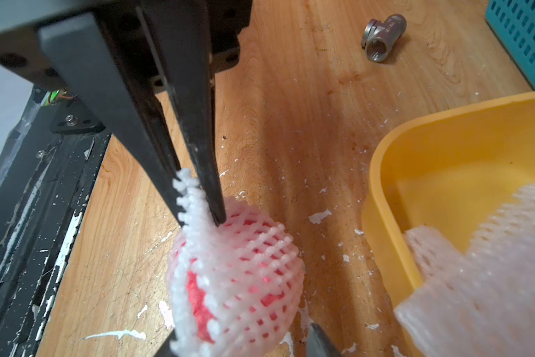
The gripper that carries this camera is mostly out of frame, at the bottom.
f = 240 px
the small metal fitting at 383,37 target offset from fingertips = 15.6cm right, 12.4cm up and 26.6cm forward
